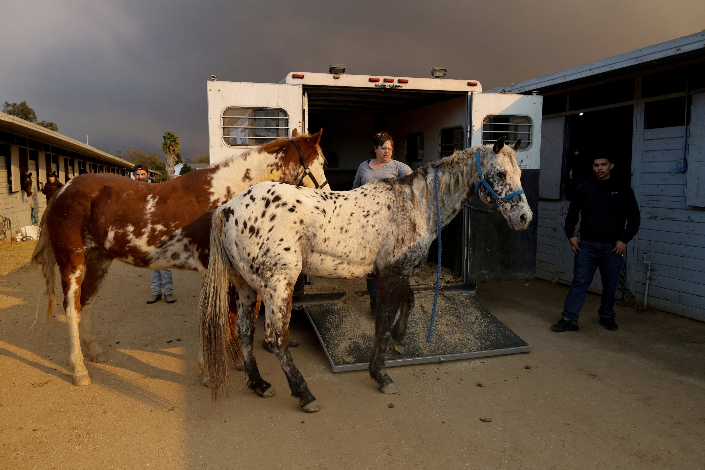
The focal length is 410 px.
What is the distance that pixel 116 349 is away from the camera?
433 cm

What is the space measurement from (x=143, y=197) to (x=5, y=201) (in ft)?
38.9

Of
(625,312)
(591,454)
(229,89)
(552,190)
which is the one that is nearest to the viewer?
(591,454)

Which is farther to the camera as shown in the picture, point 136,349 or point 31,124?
point 31,124

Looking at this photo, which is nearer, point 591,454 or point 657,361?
point 591,454

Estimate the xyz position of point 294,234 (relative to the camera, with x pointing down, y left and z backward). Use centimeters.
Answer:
(0, 42, -291)

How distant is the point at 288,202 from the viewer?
2924 millimetres

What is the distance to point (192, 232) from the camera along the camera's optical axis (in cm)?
337

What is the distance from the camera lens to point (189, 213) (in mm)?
3375

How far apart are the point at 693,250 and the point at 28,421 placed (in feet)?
23.2

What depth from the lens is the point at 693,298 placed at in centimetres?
512

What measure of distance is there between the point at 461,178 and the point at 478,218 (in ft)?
5.77

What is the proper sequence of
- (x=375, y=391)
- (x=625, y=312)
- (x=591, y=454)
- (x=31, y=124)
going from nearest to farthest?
(x=591, y=454)
(x=375, y=391)
(x=625, y=312)
(x=31, y=124)

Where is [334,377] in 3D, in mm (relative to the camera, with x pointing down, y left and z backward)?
(1279, 160, -3660)

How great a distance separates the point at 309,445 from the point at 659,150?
5.85 metres

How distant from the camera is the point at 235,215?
9.66 feet

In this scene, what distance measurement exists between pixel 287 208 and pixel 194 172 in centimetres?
120

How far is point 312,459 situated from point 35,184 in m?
16.6

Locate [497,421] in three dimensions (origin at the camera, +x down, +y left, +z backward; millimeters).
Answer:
(1343, -1048, -2934)

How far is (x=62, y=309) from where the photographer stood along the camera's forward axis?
580 cm

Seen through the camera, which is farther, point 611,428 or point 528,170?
point 528,170

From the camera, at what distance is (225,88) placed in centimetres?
429

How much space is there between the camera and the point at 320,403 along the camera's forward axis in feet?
10.5
